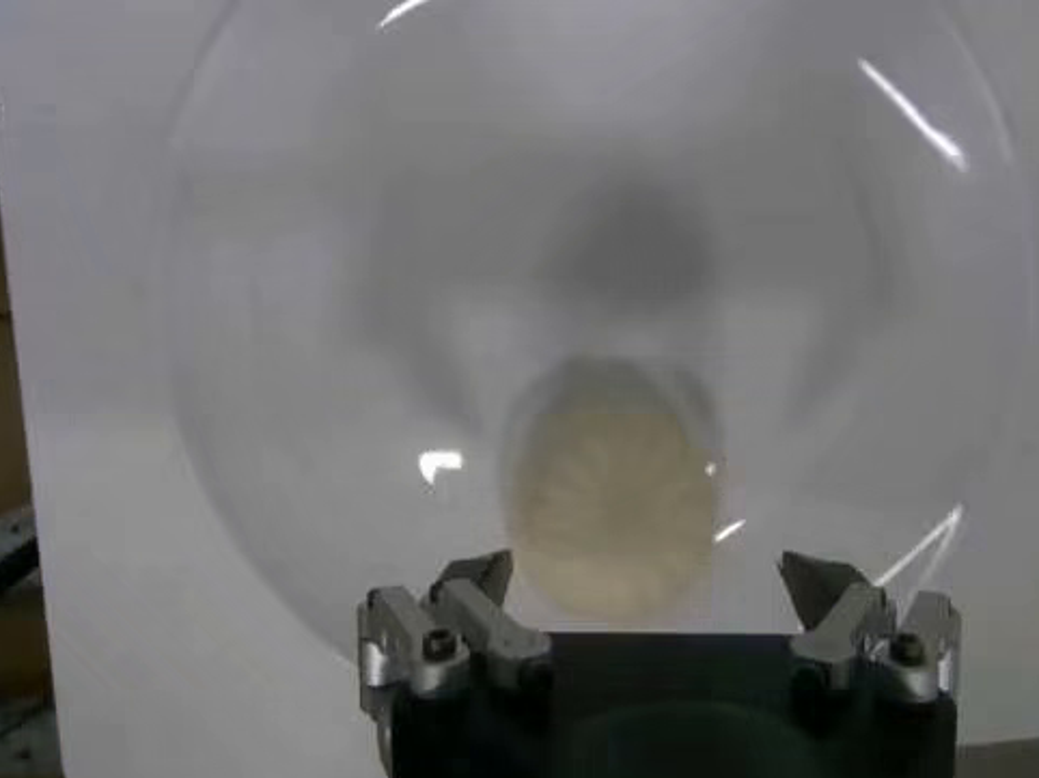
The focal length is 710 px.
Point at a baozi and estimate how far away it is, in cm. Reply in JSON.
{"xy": [613, 485], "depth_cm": 27.5}
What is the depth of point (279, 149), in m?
0.242
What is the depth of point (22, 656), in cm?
104.4
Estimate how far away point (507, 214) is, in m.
0.254
